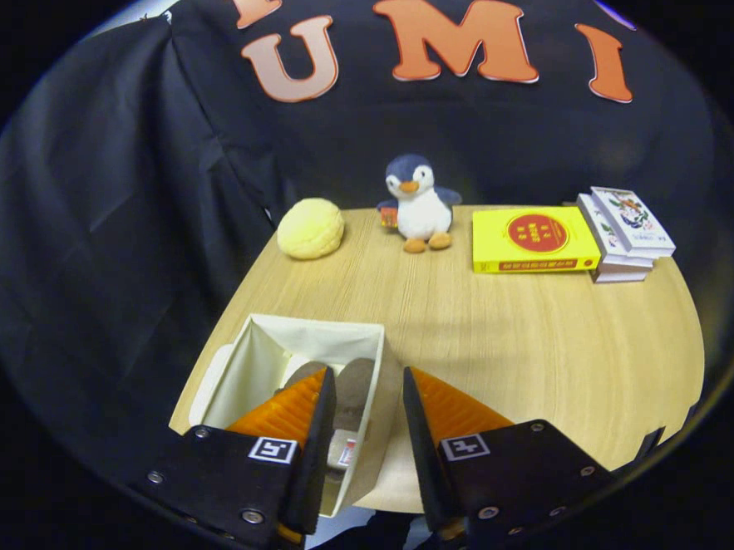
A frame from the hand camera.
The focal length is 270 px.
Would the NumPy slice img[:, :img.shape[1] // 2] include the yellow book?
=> no
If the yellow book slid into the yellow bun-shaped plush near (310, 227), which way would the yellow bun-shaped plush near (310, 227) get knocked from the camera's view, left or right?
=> left
